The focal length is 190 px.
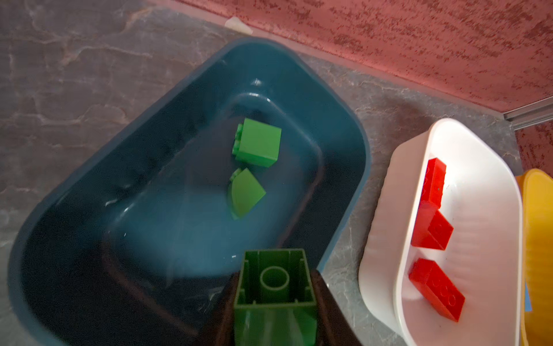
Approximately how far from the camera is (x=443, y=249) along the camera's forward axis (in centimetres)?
21.8

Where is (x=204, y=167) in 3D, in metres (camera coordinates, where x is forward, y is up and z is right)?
(0.196, 0.004, -0.070)

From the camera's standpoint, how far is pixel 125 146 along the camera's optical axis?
0.128m

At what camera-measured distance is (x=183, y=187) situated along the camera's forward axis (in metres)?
0.186

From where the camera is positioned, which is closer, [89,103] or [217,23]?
[89,103]

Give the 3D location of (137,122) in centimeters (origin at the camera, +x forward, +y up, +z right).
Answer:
(12.8, 3.0, -9.0)

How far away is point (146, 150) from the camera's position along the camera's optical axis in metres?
0.150

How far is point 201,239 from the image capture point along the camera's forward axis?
0.183 m

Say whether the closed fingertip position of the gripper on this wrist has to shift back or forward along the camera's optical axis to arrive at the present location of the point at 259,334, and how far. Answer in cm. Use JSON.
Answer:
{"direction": "back", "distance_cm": 2.6}

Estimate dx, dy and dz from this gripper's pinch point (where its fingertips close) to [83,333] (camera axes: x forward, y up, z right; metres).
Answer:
(0.014, -0.033, -0.105)

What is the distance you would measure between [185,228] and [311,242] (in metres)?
0.116

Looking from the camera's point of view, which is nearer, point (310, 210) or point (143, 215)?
point (143, 215)

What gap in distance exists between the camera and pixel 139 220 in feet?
0.556

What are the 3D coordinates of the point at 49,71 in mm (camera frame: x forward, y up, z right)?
(176, 85, -204)

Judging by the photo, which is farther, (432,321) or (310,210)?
(432,321)

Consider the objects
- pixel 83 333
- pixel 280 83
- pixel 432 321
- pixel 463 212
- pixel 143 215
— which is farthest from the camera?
pixel 463 212

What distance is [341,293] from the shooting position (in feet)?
0.718

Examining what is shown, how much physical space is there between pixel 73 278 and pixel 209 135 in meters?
0.141

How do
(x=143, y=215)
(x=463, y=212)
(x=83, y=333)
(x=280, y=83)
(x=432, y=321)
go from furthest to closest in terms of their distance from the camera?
(x=463, y=212), (x=432, y=321), (x=280, y=83), (x=143, y=215), (x=83, y=333)

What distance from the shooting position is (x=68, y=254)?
0.416ft

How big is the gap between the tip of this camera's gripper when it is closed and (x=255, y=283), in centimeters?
0.9

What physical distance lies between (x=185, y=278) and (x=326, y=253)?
0.412ft

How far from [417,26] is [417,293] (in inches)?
12.88

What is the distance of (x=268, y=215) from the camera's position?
0.207m

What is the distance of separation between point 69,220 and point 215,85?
137 mm

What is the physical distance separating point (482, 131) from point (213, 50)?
0.488 meters

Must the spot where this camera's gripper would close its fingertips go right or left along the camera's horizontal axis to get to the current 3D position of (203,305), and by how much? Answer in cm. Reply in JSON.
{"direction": "left", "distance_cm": 6.2}
